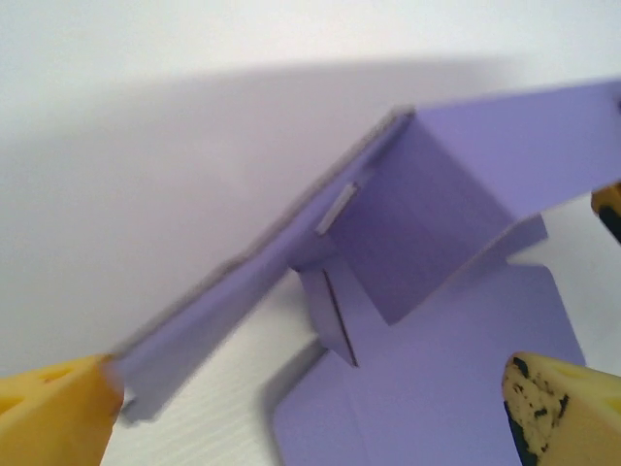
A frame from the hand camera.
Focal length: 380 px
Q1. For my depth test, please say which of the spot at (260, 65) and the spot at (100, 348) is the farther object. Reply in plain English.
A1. Farther: the spot at (260, 65)

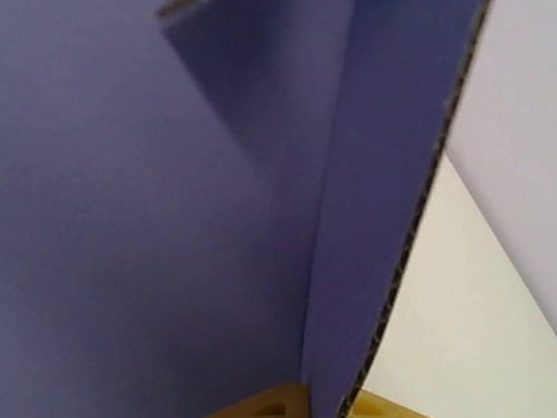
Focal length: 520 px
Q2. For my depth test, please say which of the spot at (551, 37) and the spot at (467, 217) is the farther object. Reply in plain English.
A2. Farther: the spot at (467, 217)

